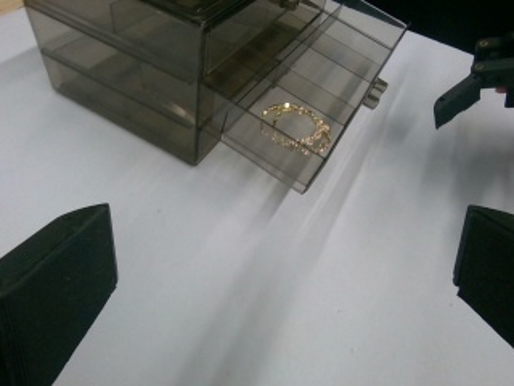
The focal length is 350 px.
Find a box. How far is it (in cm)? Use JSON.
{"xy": [248, 74], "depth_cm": 25.6}
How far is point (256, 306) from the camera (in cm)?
20.0
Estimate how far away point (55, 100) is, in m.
0.266
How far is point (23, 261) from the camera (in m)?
0.062
